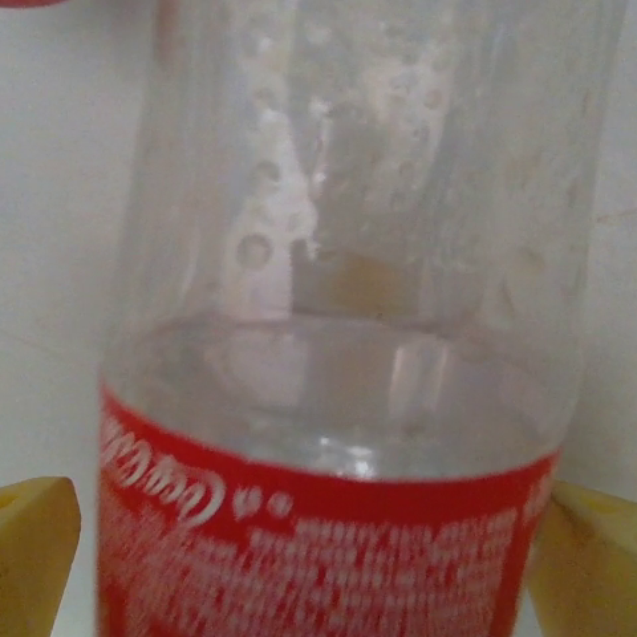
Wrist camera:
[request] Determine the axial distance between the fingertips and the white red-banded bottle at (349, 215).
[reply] 0.03 meters
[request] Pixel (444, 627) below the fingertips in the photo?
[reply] Yes
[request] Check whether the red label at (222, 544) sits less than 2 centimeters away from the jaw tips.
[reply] No
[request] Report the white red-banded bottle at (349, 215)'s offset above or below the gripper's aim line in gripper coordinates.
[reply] 0.05 meters up
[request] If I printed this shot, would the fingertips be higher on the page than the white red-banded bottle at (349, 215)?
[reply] No
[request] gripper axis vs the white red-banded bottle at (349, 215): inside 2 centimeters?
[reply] No
